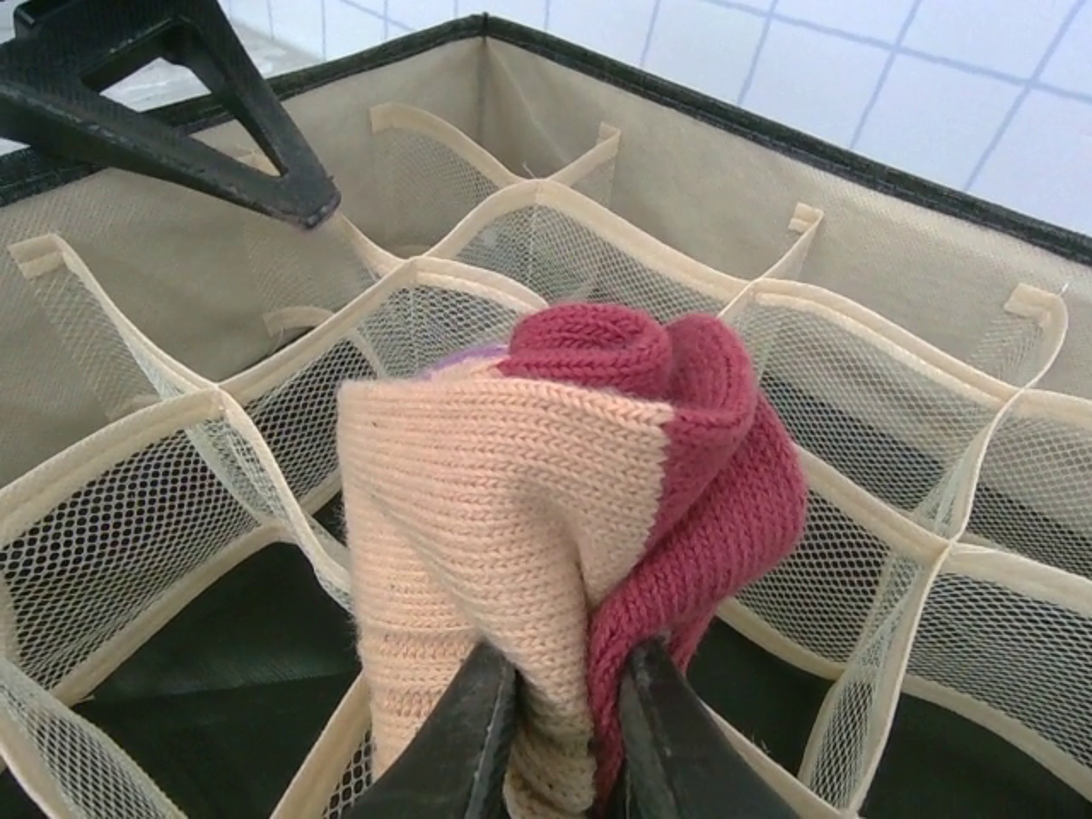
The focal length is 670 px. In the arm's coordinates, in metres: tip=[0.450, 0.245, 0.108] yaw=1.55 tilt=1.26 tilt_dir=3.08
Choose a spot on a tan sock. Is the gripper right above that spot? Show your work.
Tan sock: pixel (514, 495)
Spot straight below the gripper: (566, 654)
Offset right in the picture ~ -0.009 m
Offset up in the picture ~ 0.003 m
Picture right, in the arm's axes = (cos(yaw), sin(yaw)) = (cos(1.55), sin(1.55)) = (0.021, 1.000)
Picture up, in the arm's axes = (-sin(yaw), cos(yaw)) = (-1.000, 0.021)
Move = offset right * picture right + offset up * picture up = -0.009 * (0.021, 1.000) + 0.003 * (-1.000, 0.021) = (-0.003, -0.009) m
Target = tip + move = (0.450, 0.245) + (-0.003, -0.009) = (0.447, 0.236) m
Length of the move = sqrt((-0.003)**2 + (-0.009)**2) = 0.009 m
Lined up (within 0.02 m)? 0.009 < 0.02, so yes
